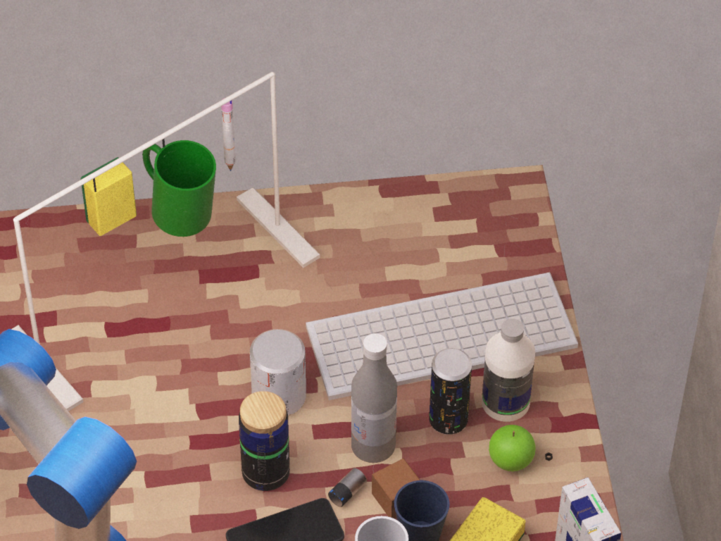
[request] Tell me the distance from the camera to the cup at (422,510). Reply in plain English.
[reply] From the viewpoint of this photo, the cup at (422,510) is 3.13 m away.
[request] which of the spot at (672,379) and the spot at (415,312) does the camera see from farther away
Reply in plain English.
[reply] Of the spot at (672,379) and the spot at (415,312), the one sitting further away is the spot at (672,379).
[request] Would the bottle at (374,403) be farther from the viewpoint than the spot at (519,76)? Write 1 for yes and 0 for no.
[reply] 0
[request] Please report the distance between the lens and the spot at (427,307). Reply in plain English.
[reply] Seen from the camera, the spot at (427,307) lies at a depth of 3.34 m.
